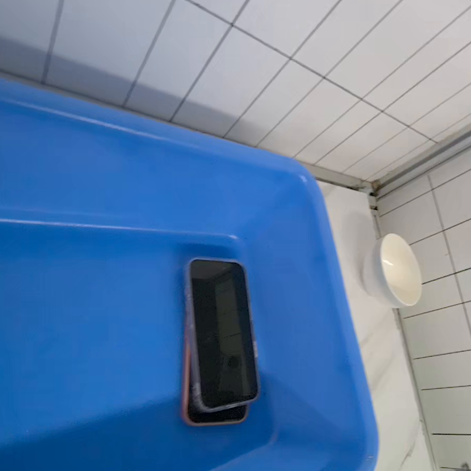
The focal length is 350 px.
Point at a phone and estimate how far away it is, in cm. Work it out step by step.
Position in the image: (222, 346)
Opposite edges: (219, 260), (225, 409)
Size in the image = √((225 - 219)² + (409 - 260)²) = 149 px
True size ≈ 14.8 cm
Depth = focal length · true size / size in the image = 350 · 14.8 / 149 = 34.8 cm
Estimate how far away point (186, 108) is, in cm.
43.9
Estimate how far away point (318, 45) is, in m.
0.397
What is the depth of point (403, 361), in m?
0.641
